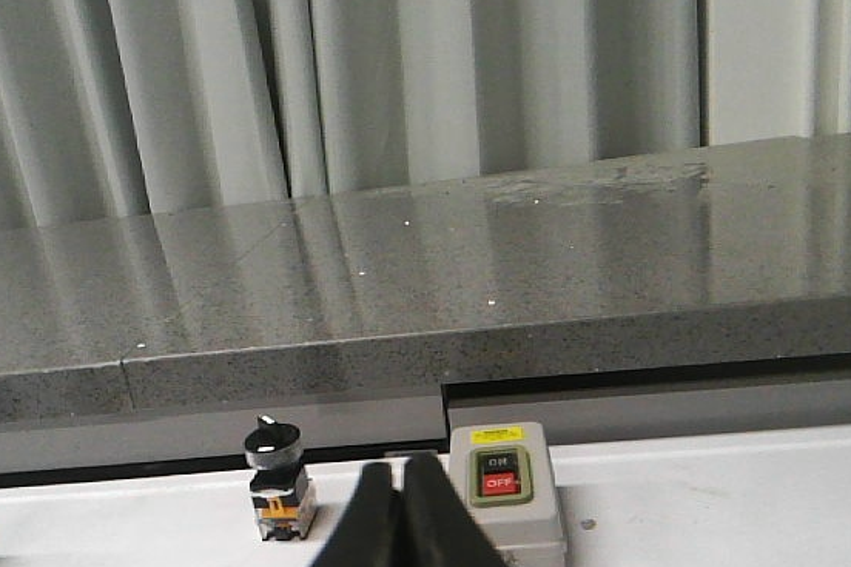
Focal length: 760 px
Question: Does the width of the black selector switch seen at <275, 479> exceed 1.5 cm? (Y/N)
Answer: Y

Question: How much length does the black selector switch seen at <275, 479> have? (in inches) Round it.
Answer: Lengthwise, the black selector switch seen at <275, 479> comes in at around 3 in.

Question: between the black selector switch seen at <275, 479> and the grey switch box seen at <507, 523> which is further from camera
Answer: Between the black selector switch seen at <275, 479> and the grey switch box seen at <507, 523>, the object deeper in the scene is the black selector switch.

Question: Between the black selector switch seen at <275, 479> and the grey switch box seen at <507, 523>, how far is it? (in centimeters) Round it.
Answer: A string stretched from the grey switch box seen at <507, 523> to the black selector switch seen at <275, 479> would measure 15 cm.

